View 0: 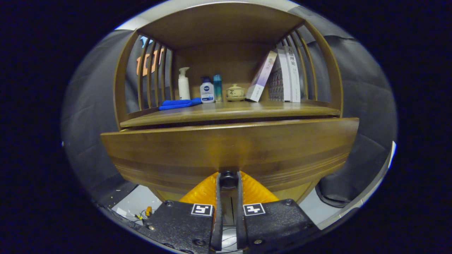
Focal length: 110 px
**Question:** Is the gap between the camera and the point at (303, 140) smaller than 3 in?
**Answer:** No.

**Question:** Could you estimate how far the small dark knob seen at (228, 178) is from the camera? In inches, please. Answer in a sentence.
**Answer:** The small dark knob seen at (228, 178) appears at a camera distance of 4.9 in.

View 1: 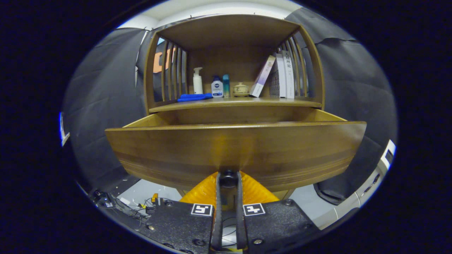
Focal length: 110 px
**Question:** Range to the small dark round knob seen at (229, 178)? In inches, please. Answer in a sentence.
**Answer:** The small dark round knob seen at (229, 178) appears at a camera distance of 4.8 in.

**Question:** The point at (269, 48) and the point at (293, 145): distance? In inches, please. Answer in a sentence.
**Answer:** Measured point to point, the point at (269, 48) and the point at (293, 145) are 26.7 in apart.

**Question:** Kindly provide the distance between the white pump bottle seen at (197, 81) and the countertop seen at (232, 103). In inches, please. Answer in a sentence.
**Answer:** The Euclidean distance from the white pump bottle seen at (197, 81) to the countertop seen at (232, 103) measures 13.5 in.

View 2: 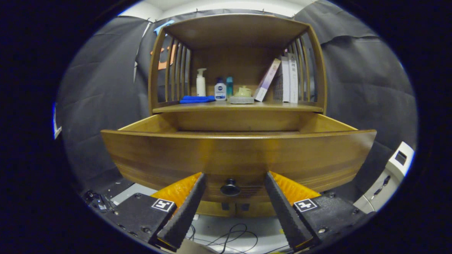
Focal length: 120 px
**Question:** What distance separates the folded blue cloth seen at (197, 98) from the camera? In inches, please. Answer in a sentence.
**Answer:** The estimated depth of the folded blue cloth seen at (197, 98) from the camera is 20.7 in.

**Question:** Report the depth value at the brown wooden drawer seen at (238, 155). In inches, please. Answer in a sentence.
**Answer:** In this image, the depth of the brown wooden drawer seen at (238, 155) is roughly 5.3 in.

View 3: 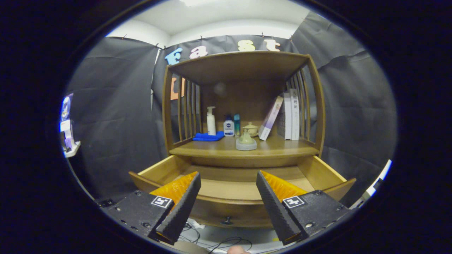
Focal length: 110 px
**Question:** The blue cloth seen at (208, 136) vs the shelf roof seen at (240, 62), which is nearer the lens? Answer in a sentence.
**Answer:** When the blue cloth seen at (208, 136) and the shelf roof seen at (240, 62) are compared by distance to the camera, the closer is the shelf roof.

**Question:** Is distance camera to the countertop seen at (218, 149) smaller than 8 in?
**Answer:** No.

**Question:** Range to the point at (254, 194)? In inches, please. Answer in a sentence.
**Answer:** The point at (254, 194) appears at a camera distance of 10.8 in.

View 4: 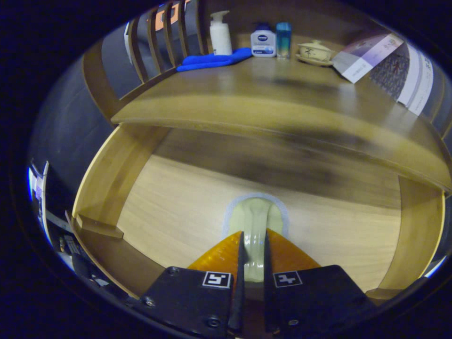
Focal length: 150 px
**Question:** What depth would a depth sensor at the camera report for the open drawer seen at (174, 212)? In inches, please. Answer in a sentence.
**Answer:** The open drawer seen at (174, 212) lies at roughly 8.1 in from the camera.

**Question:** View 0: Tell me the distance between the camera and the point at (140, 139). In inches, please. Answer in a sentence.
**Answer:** The distance from the camera to the point at (140, 139) is 5.4 in.

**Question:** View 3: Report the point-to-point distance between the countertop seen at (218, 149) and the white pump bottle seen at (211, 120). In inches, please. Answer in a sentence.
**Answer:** Measured point to point, the countertop seen at (218, 149) and the white pump bottle seen at (211, 120) are 10.4 in apart.

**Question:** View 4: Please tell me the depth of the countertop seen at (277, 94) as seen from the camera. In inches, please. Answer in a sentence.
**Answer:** The z-distance from the camera to the countertop seen at (277, 94) is 5.1 in.

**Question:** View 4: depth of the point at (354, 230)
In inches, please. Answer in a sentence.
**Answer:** The z-distance from the camera to the point at (354, 230) is 5.2 in.

